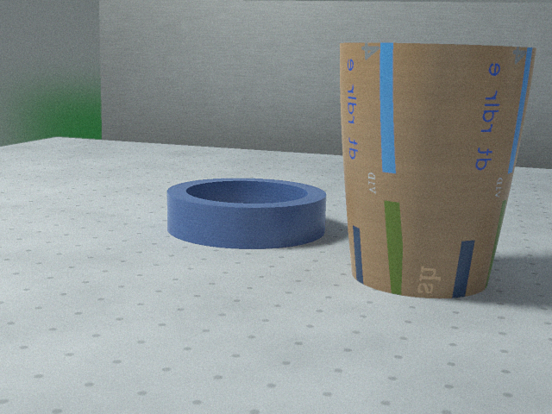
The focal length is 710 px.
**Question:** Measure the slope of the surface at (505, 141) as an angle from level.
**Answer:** 84°

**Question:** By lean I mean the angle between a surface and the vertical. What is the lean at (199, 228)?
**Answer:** 0°

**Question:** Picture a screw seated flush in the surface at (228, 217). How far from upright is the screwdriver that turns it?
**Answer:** 90°

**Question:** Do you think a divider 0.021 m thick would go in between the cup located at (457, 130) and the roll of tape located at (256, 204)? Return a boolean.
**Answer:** True

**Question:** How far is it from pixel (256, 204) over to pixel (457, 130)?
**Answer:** 0.139 m

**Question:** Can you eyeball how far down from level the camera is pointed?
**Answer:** 12°

